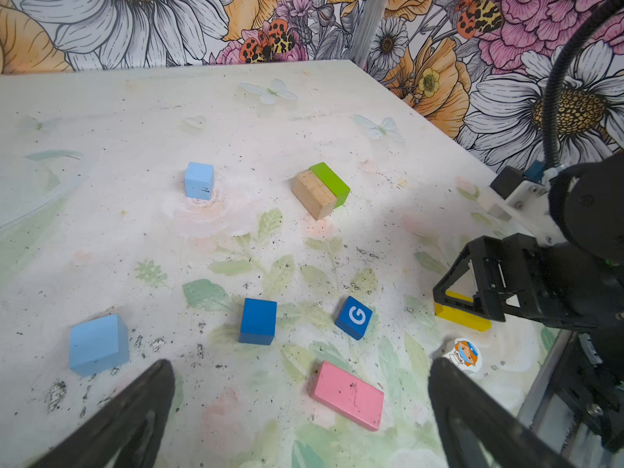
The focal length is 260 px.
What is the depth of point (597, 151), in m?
0.491
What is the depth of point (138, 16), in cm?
46.4
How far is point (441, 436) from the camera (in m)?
0.091
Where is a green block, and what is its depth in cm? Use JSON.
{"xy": [339, 189], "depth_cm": 36.5}
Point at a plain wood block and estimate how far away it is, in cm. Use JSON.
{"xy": [311, 190], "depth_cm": 35.0}
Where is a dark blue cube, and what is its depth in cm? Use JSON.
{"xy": [259, 312], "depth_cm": 23.8}
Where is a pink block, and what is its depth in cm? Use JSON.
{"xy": [342, 392], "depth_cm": 23.0}
